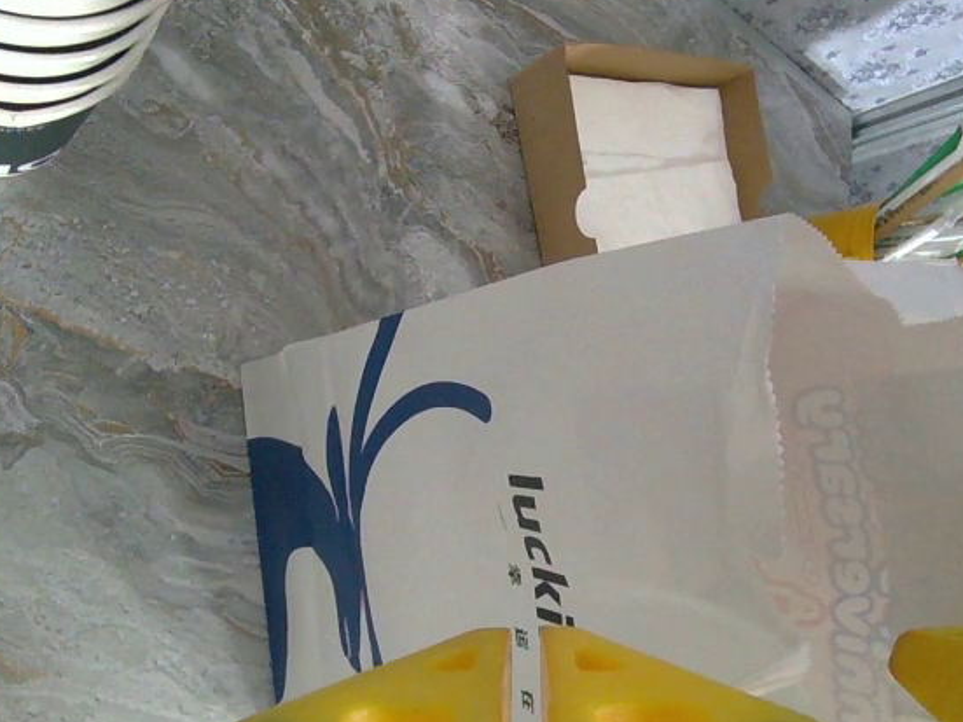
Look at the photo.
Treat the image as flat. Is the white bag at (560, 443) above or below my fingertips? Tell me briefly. In the image, the white bag at (560, 443) is above the fingertips.
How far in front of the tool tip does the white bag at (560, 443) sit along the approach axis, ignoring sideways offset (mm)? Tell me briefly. 69 mm from the fingertips.
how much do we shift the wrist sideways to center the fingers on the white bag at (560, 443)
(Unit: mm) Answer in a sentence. That's 8 mm right.
